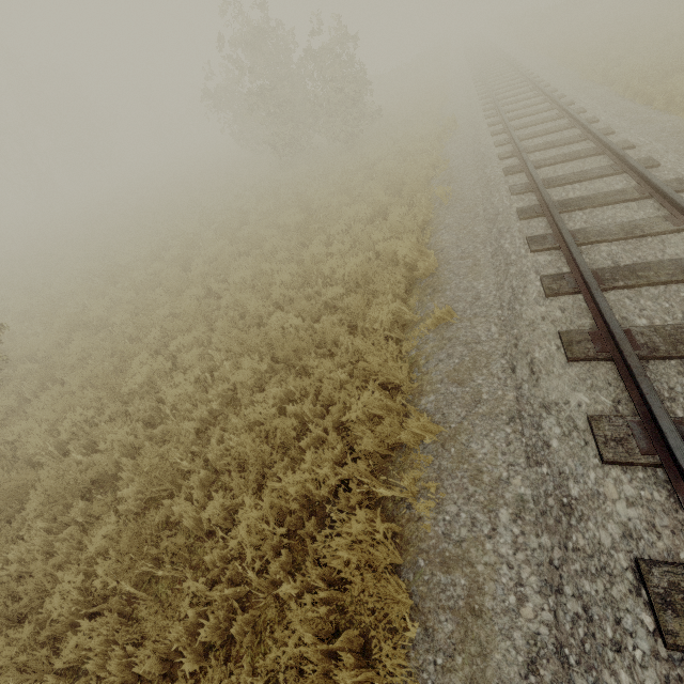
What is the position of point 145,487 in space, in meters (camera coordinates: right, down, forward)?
(-2.54, 1.89, 4.42)

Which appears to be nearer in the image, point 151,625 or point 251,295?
point 151,625

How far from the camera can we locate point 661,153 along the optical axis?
22.2ft

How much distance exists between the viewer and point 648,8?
20516 mm

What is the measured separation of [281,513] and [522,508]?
2.54 m

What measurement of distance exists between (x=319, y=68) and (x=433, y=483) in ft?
64.5

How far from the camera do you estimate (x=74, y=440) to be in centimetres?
595

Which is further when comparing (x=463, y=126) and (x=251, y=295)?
(x=463, y=126)

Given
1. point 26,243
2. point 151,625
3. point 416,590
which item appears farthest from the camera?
point 26,243

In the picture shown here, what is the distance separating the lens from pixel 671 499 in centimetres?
264

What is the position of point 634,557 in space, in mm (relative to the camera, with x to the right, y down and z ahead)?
(2097, 1545, 2453)

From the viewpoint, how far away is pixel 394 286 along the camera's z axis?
6.65m

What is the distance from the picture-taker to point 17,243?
2909cm

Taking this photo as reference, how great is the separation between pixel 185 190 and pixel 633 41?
24.5m

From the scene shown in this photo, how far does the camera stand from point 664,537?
8.16 ft

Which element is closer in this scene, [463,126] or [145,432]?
[145,432]

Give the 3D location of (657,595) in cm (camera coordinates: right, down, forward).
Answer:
(207, 166, 224)

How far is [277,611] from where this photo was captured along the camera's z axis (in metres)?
3.45

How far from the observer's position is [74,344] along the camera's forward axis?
26.5 feet

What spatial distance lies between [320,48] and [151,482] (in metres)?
19.4

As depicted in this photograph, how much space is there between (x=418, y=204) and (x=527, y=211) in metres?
2.92

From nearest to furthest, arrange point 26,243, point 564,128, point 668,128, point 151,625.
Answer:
point 151,625, point 668,128, point 564,128, point 26,243

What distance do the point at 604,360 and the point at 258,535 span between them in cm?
416
